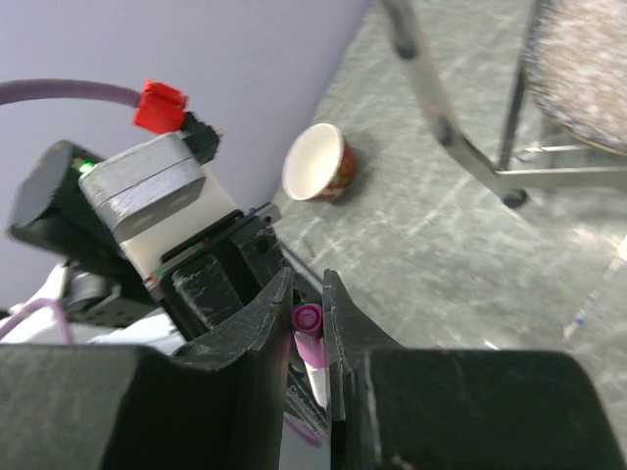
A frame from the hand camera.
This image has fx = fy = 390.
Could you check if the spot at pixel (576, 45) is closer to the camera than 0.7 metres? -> yes
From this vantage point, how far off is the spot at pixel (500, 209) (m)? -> 0.397 metres
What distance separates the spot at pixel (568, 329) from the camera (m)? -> 0.326 metres
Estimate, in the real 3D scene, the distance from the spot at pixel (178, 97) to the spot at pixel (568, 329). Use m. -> 0.347 metres
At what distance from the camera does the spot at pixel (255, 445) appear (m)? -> 0.073 metres
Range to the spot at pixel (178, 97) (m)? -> 0.167 metres
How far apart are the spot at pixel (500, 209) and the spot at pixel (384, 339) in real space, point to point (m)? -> 0.362 metres
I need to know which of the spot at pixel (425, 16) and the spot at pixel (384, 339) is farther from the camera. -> the spot at pixel (425, 16)
